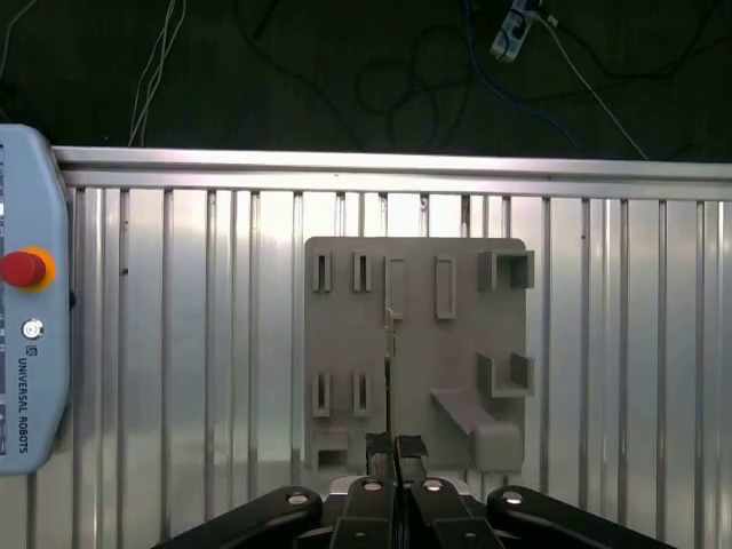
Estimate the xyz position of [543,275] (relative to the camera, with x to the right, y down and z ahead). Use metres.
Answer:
(0.174, -0.006, 0.437)

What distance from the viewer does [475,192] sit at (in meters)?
0.43

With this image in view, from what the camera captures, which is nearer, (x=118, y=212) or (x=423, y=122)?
(x=118, y=212)

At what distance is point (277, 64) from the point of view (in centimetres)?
125.0

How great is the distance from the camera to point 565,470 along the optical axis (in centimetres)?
43.6

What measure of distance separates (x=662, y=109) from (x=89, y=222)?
4.988ft

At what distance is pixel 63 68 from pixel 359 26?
0.82 metres

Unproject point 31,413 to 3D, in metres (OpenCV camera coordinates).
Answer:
(-0.279, 0.111, 0.376)

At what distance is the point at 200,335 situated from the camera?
0.42 meters

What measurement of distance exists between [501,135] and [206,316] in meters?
1.12

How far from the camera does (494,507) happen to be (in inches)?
4.14

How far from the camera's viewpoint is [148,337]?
1.359 ft

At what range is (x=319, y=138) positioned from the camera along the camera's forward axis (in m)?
1.25

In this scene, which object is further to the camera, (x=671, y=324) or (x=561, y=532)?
(x=671, y=324)

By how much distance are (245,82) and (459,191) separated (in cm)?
102.3

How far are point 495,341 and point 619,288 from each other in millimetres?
137

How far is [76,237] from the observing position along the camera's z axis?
412 millimetres

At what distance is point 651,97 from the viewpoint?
131.9 centimetres

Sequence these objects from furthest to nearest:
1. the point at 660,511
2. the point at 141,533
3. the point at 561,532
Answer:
the point at 660,511 > the point at 141,533 > the point at 561,532

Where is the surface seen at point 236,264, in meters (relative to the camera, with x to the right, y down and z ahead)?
(-0.119, -0.015, 0.421)

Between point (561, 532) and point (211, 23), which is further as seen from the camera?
point (211, 23)

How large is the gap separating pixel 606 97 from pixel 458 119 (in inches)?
17.73

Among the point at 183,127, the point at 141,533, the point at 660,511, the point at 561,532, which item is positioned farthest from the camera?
the point at 183,127
